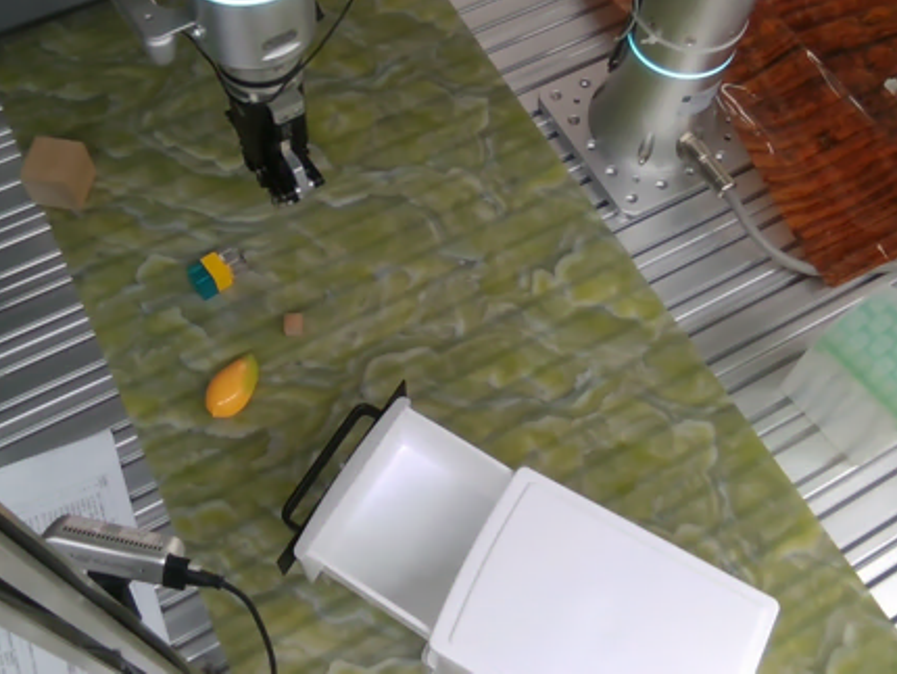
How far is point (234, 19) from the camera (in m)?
0.696
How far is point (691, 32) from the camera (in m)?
1.023
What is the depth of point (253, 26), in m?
0.697
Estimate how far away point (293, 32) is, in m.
0.724
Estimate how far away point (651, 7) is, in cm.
103.3
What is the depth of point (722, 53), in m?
1.062
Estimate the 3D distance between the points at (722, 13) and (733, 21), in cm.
2.6
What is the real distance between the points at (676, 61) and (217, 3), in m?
0.565
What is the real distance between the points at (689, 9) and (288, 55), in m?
0.468
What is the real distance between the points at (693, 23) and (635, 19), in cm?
8.7
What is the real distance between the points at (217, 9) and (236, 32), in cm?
2.0
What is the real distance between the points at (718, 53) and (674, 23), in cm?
7.0
